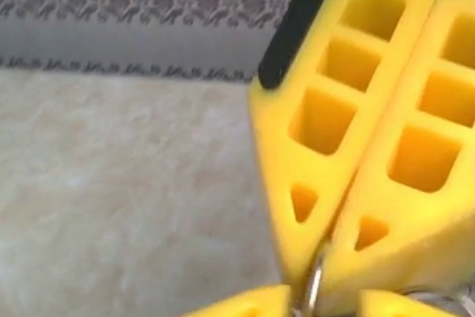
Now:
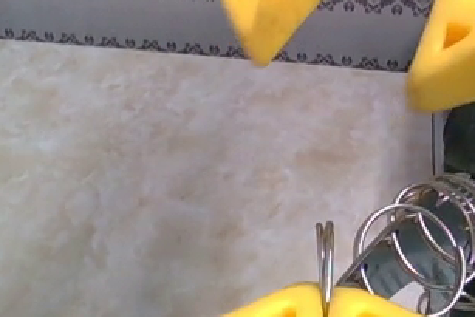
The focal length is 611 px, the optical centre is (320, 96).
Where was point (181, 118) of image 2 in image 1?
[207, 150]
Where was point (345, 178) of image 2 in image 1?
hidden
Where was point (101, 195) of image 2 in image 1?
[129, 234]
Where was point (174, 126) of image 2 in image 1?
[200, 158]
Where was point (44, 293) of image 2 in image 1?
out of view
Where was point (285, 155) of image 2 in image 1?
hidden
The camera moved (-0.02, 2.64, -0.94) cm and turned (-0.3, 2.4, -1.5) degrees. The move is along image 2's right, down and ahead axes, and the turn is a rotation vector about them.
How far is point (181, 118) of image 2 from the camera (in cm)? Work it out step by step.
In image 1: (207, 150)
Lens distortion: small
With the camera's turn undone = (207, 150) rotated by (0.3, -2.4, 1.5) degrees = (179, 144)
Parallax in y = 144 - 118 = 26 px
Pixels from centre = 144 - 96 = 48 px
Depth = (focal length × move down - pixels from centre × move ahead) / parallax = (611 × 2.64 - 48 × (-0.94)) / 26 = (1613.04 - (-45.12)) / 26 = 1658.16 / 26 = 63.8 cm
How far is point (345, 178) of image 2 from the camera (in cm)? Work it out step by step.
In image 1: hidden, so can't triangulate
Depth ≈ 56.7 cm
